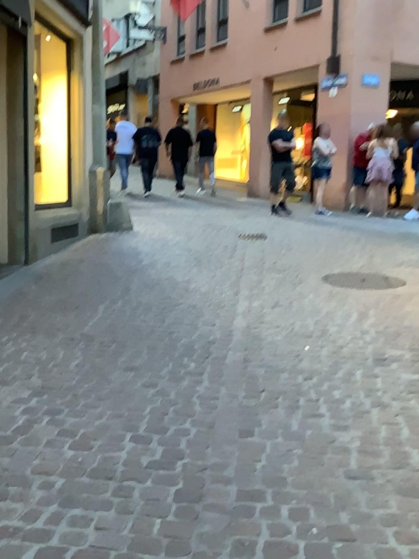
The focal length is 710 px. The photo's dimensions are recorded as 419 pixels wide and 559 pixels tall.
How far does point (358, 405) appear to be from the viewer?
10.8ft

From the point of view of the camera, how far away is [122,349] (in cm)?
408

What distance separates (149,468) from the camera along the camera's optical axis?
2659 millimetres

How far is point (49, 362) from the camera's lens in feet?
12.4

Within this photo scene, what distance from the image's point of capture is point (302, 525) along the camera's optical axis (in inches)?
90.5

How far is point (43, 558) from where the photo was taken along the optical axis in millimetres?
2072

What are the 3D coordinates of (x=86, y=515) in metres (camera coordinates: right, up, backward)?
(-0.40, -0.77, -2.32)

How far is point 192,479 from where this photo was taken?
259cm

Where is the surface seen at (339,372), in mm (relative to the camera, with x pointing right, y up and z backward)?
(670, -482, -3740)

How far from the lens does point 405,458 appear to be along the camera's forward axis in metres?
2.77

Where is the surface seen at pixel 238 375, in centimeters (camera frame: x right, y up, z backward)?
(15, -50, -370)

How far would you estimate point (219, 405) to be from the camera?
3300 millimetres
